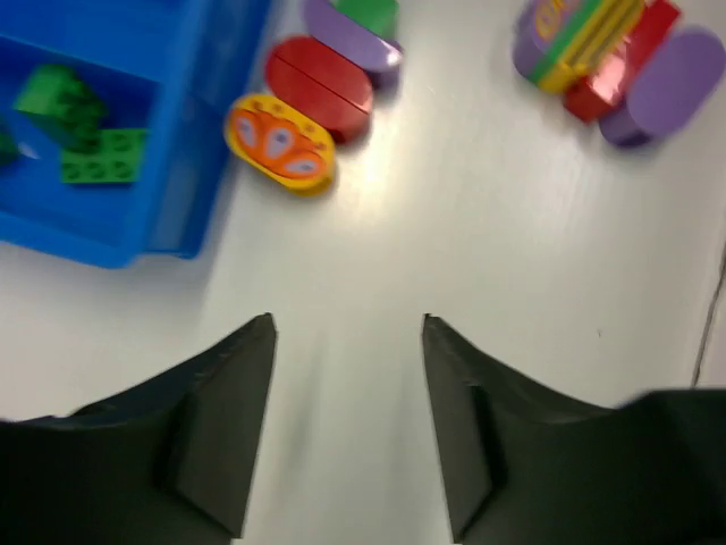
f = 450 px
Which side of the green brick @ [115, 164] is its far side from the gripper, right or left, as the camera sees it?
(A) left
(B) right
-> A
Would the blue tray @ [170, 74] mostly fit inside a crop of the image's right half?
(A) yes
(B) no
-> B
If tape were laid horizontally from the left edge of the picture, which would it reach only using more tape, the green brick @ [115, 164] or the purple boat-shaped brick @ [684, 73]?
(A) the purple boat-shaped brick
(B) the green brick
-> A
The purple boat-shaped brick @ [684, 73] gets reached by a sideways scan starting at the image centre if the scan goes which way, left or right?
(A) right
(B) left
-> A
